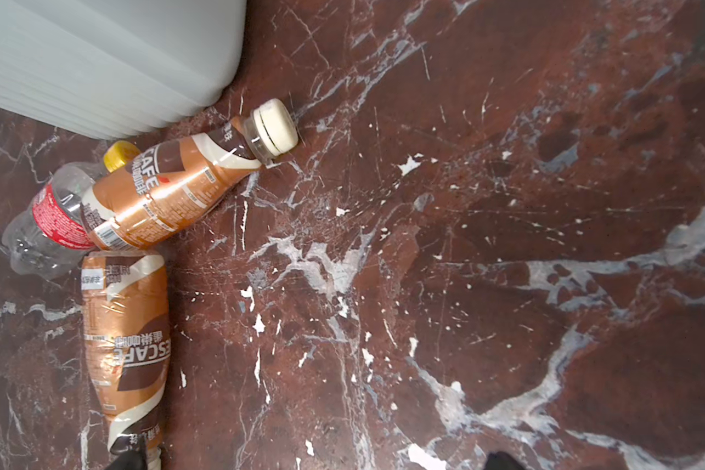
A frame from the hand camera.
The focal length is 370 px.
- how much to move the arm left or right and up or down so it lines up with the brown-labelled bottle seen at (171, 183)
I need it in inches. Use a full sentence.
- Lining up the fingers on the brown-labelled bottle seen at (171, 183) means moving them 3.5 inches left and 0.7 inches up.
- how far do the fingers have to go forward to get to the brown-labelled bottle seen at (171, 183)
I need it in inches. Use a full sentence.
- The forward distance from the fingertips along the gripper's pointing direction to the brown-labelled bottle seen at (171, 183) is 7.2 inches.
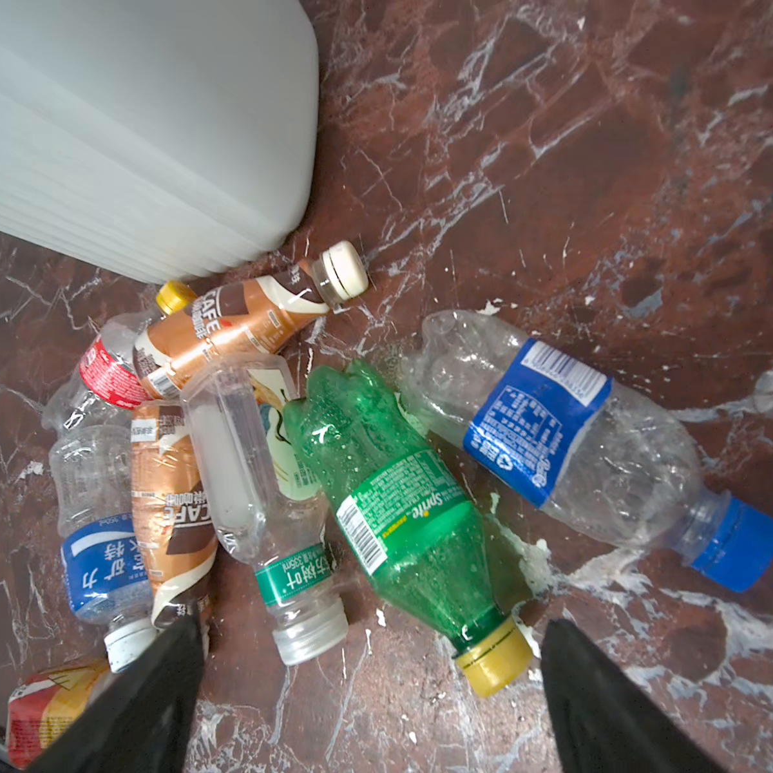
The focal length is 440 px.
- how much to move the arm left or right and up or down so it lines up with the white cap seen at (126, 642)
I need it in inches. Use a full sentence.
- Lining up the fingers on the white cap seen at (126, 642) means moving them 6.0 inches left and 7.0 inches down.
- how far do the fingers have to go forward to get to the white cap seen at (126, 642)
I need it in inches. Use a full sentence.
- The forward distance from the fingertips along the gripper's pointing direction to the white cap seen at (126, 642) is 4.9 inches.
